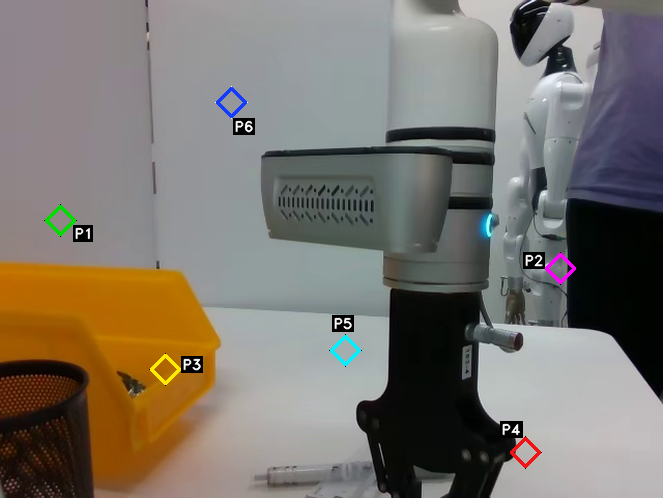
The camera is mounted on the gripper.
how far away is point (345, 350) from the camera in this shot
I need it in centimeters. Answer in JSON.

{"estimate_cm": 69.3}

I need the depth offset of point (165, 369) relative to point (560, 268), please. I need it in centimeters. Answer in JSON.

{"estimate_cm": -131.5}

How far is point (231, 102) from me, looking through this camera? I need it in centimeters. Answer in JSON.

{"estimate_cm": 83.3}

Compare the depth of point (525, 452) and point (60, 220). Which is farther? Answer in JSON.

{"estimate": "point (60, 220)"}

